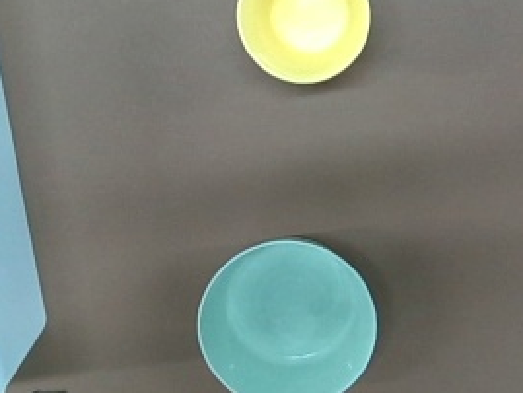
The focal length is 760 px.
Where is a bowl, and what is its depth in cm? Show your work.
Pixel: (288, 314)
Edges: (199, 324), (376, 324)
Size in the image = 376 - 199 = 177 px
Real size ≈ 12.3 cm
Depth = focal length * real size / size in the image = 760 * 12.3 / 177 = 52.8 cm
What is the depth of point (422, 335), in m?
0.55
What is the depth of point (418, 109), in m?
0.53
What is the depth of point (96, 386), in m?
0.56
